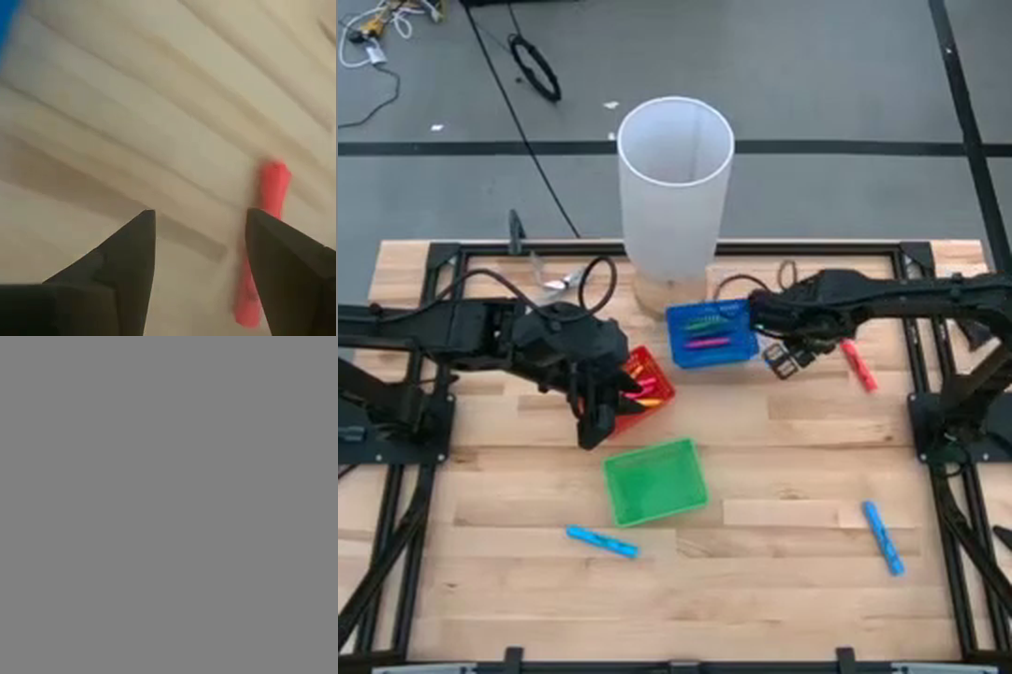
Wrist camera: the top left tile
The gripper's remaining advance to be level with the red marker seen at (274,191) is 0.093 m.
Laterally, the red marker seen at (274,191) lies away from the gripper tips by 0.058 m right.
